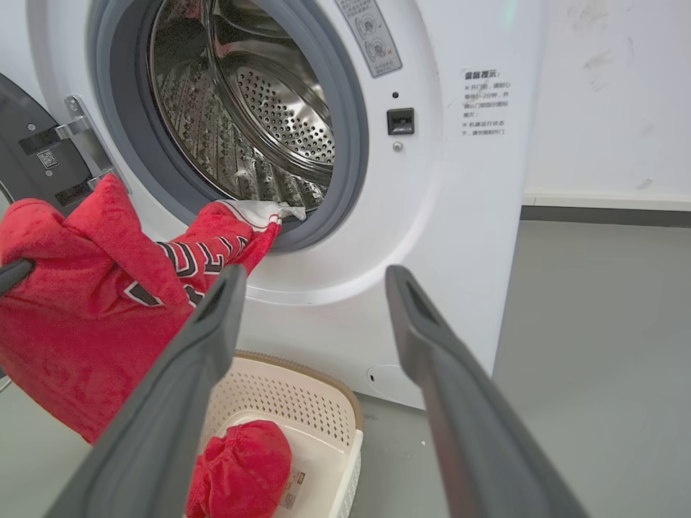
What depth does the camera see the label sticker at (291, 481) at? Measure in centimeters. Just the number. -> 53.7
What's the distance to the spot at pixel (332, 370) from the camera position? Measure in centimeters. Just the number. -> 58.7
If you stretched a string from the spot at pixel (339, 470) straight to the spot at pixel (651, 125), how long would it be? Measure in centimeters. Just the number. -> 88.5
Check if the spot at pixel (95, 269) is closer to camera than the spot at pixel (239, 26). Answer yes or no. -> yes
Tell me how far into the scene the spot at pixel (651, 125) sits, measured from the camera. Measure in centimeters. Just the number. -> 74.3
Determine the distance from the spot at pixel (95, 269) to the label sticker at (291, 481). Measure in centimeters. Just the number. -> 47.2
